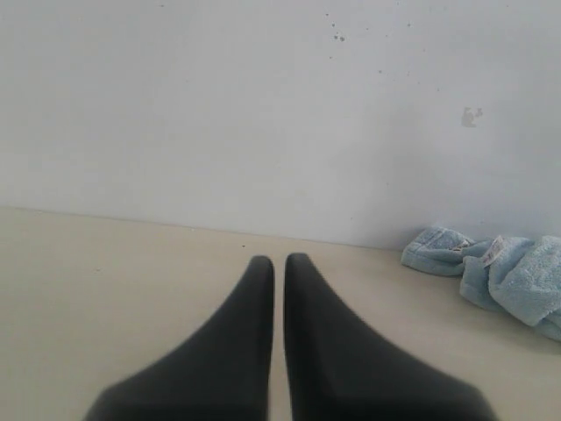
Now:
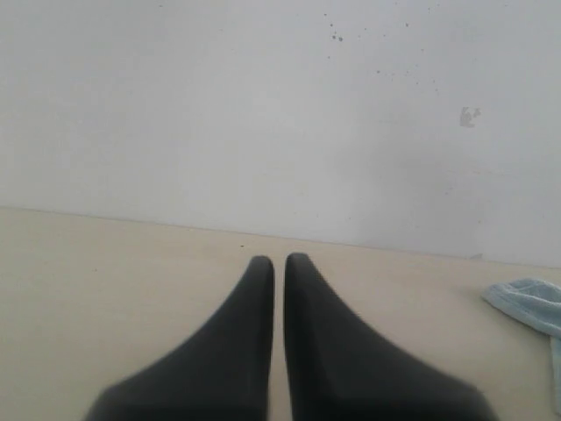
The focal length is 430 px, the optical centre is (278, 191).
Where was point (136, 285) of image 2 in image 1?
[136, 284]
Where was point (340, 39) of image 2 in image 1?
[342, 38]
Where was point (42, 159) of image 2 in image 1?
[43, 157]
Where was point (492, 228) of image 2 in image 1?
[493, 229]
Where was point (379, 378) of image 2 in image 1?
on the gripper
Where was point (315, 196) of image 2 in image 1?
[315, 196]
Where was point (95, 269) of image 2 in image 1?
[95, 268]
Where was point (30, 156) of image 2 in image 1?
[30, 154]
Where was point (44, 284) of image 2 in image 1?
[44, 283]
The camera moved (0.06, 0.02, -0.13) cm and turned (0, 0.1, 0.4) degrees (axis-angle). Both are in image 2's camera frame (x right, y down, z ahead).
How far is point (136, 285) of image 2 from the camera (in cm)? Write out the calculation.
Same point in image 1: (136, 284)
Lens distortion: small
With the camera's turn undone = (136, 284) rotated by (0, -0.1, -0.4) degrees = (136, 285)
Parallax in x = 136 - 136 = 0 px, too small to triangulate
Depth by eye: about 54.9 cm
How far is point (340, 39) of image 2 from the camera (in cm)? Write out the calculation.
Same point in image 1: (342, 38)
Lens distortion: small
With the camera's turn undone = (342, 38) rotated by (0, -0.1, -0.4) degrees = (340, 38)
Parallax in y = 38 - 39 = -1 px, too small to triangulate
Depth by eye: about 62.6 cm
